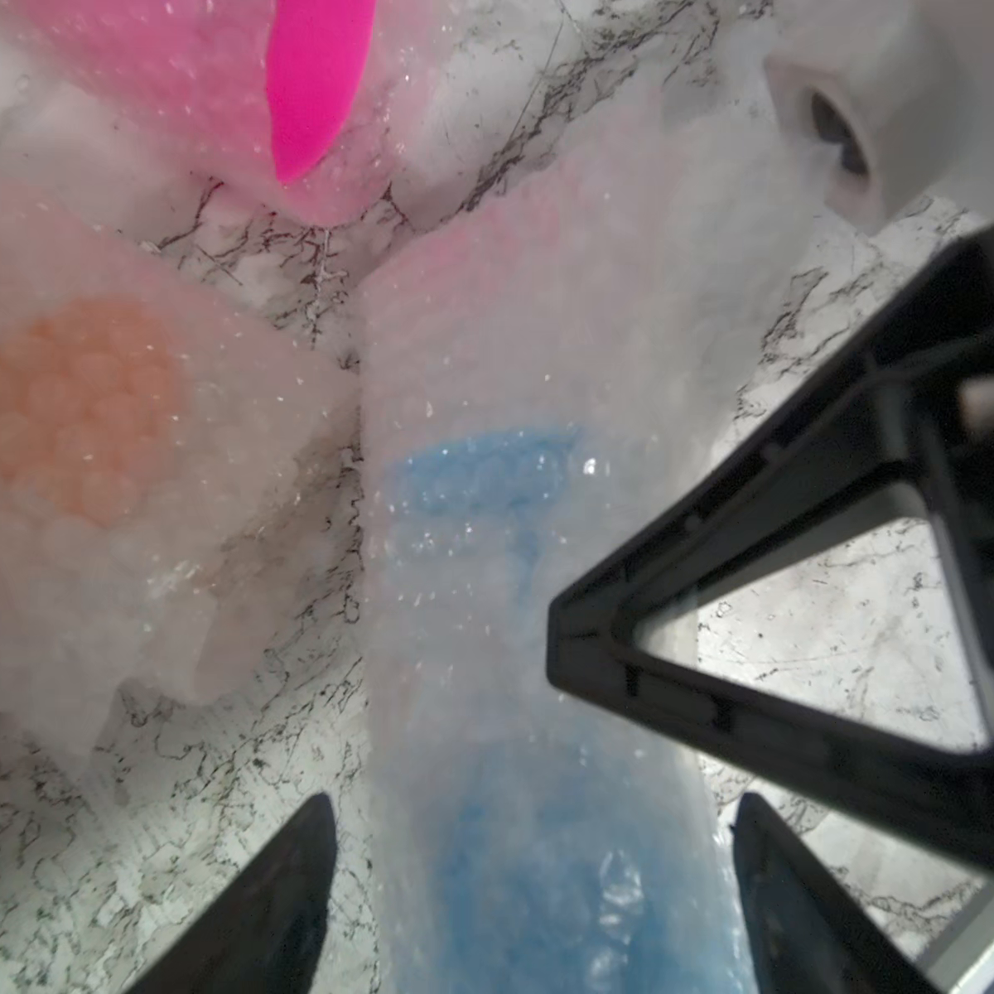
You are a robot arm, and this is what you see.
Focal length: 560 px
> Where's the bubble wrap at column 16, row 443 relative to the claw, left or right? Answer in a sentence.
Horizontally, the bubble wrap at column 16, row 443 is offset from the gripper to the left.
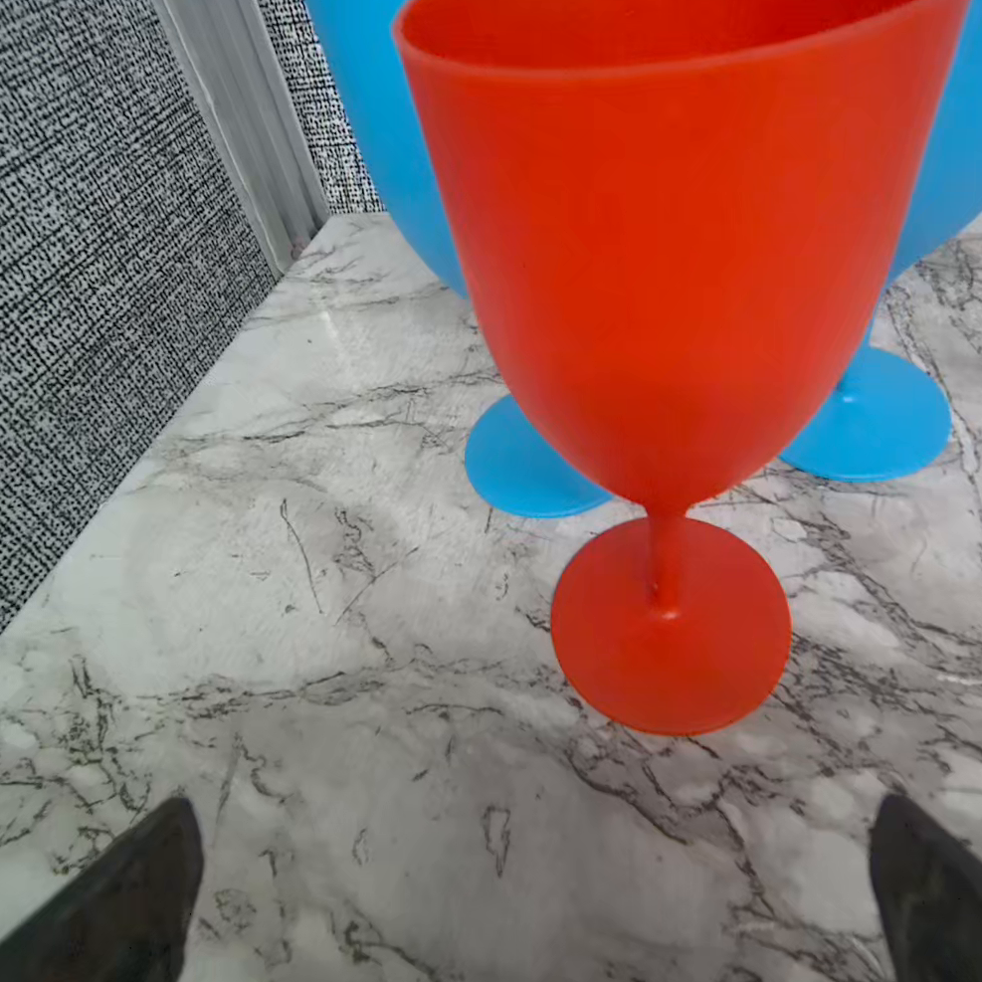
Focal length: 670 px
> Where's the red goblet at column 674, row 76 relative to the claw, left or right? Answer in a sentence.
Horizontally, the red goblet at column 674, row 76 is offset from the gripper to the right.
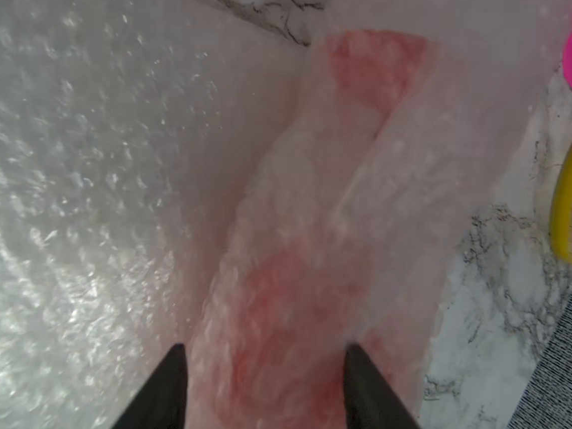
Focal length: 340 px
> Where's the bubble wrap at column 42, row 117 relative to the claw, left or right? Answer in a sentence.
Horizontally, the bubble wrap at column 42, row 117 is offset from the gripper to the left.
